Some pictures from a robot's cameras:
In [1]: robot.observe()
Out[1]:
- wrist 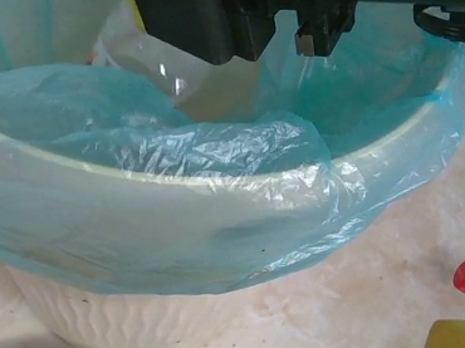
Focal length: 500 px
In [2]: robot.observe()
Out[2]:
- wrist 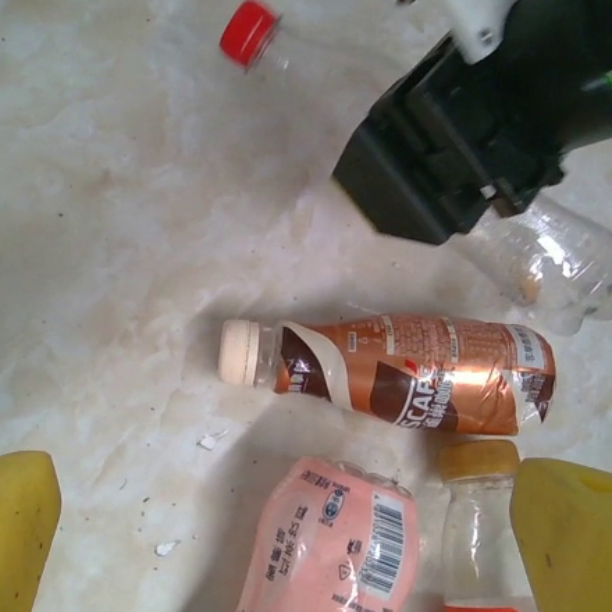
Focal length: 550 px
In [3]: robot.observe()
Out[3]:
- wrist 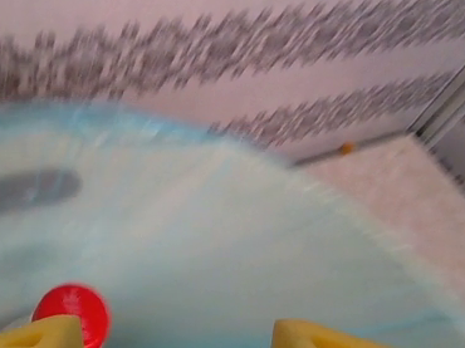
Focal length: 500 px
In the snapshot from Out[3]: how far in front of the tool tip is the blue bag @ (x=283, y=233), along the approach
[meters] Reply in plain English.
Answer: The forward distance from the fingertips along the approach axis to the blue bag @ (x=283, y=233) is 0.104 m.
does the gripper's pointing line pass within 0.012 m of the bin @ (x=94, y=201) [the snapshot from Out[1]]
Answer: No
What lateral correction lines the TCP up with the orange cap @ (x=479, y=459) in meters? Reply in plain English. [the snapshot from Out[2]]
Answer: The sideways correction needed to align the end effector with the orange cap @ (x=479, y=459) is 0.098 m to the right.
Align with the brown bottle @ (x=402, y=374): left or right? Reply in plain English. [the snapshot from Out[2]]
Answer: Horizontally, the brown bottle @ (x=402, y=374) is offset from the gripper to the right.
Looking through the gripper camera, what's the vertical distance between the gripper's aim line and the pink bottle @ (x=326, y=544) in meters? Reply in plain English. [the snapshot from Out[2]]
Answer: In tool coordinates, the vertical delta from the gripper's pointing axis to the pink bottle @ (x=326, y=544) is 0.114 m down.
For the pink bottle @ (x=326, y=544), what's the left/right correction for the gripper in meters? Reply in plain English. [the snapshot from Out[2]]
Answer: Laterally, the pink bottle @ (x=326, y=544) lies away from the gripper tips by 0.016 m to the right.
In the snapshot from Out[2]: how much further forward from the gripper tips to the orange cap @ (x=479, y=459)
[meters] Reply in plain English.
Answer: The orange cap @ (x=479, y=459) lies ahead of the gripper tips, along the gripper axis, by 0.139 m.
